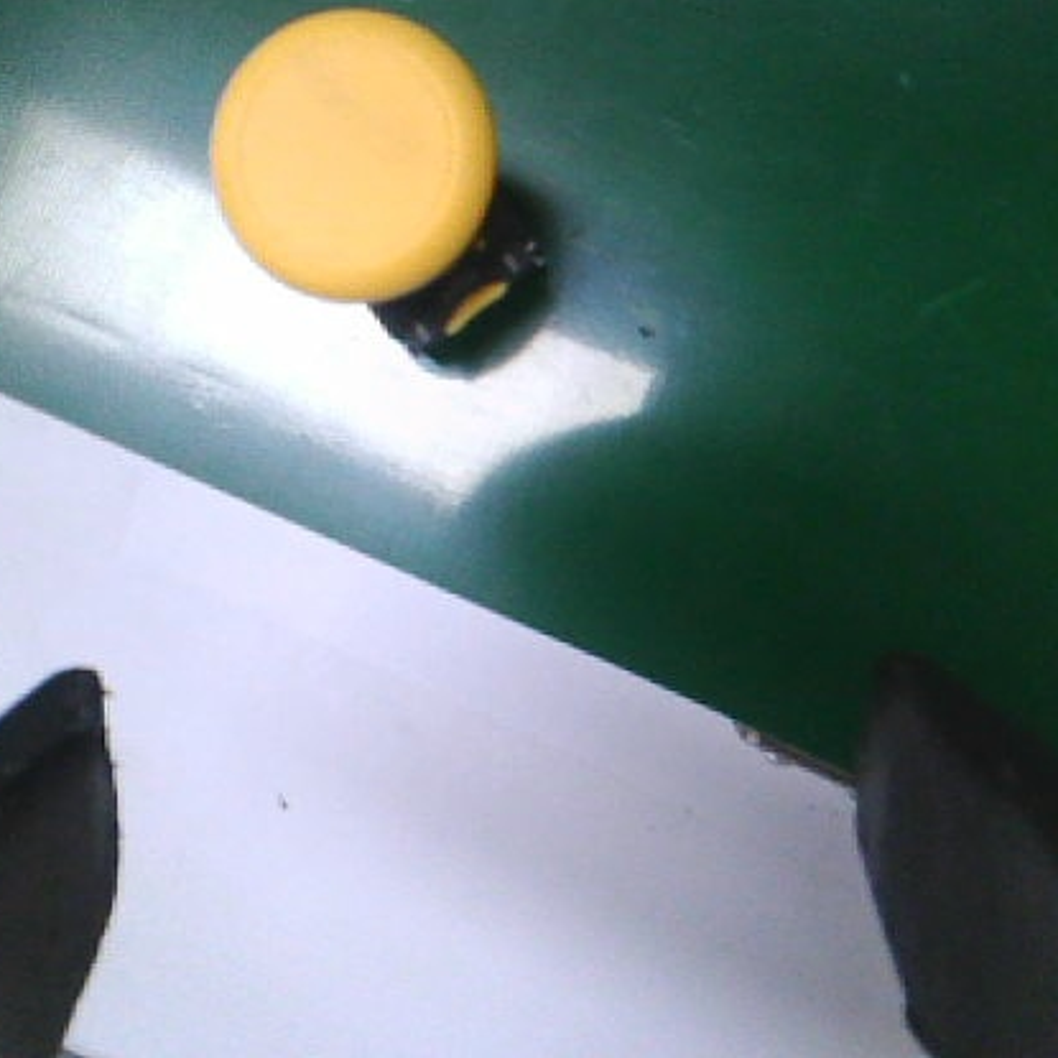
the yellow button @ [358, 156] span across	3.8 cm
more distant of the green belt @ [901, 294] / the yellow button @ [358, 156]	the green belt
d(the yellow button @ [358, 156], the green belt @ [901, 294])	11.5 cm
